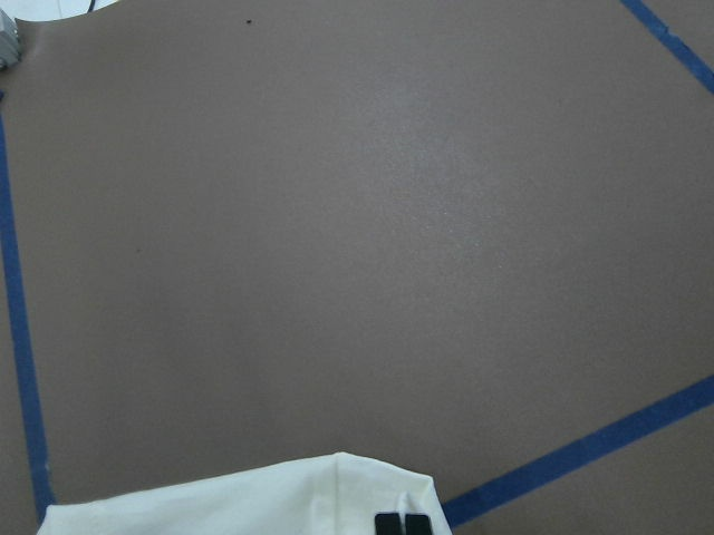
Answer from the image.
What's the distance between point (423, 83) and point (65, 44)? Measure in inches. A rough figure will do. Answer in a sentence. I'd say 10 in.
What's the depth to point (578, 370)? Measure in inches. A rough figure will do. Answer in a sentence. Point (578, 370) sits about 9 in away.
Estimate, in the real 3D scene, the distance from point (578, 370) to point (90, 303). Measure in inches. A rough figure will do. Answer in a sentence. They're about 10 in apart.
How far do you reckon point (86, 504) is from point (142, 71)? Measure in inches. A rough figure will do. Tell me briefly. roughly 11 in
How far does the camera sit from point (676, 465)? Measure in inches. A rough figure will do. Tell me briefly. Estimated at 8 in.
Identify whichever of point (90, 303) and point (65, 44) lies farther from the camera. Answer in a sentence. Point (65, 44) is the more distant one.
